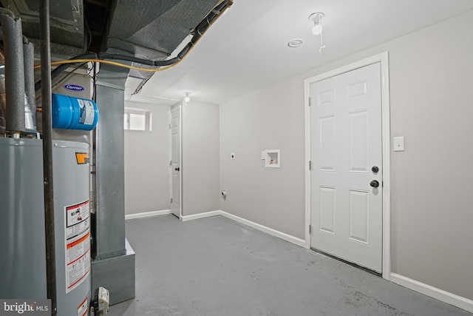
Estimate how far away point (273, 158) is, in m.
3.49
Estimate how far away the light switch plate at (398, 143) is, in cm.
209.2
